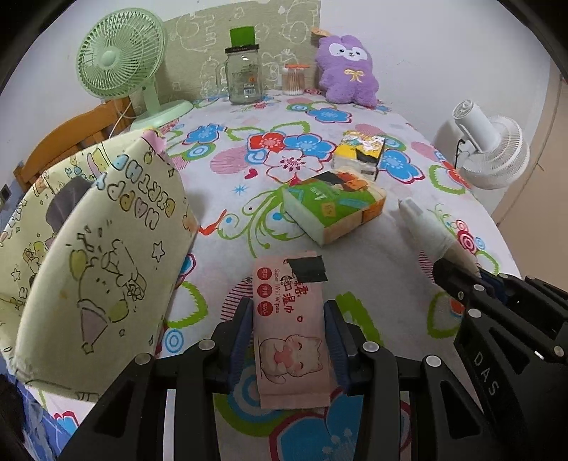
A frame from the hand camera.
Between point (147, 138) and point (191, 72), what's closest to the camera? Reply in plain English. Of point (191, 72) and point (147, 138), the one nearer the lens is point (147, 138).
Between point (227, 117) and point (128, 144), what's closest to the camera? Reply in plain English. Of point (128, 144) and point (227, 117), the one nearer the lens is point (128, 144).
Between point (449, 143) and point (195, 277), what's closest to the camera? Reply in plain English. Of point (195, 277) and point (449, 143), the one nearer the lens is point (195, 277).
How far is point (316, 121) from where the picture was taken (centimetres)? A rough figure will do. Reply in plain English. Point (316, 121) has a depth from the camera of 31 cm.
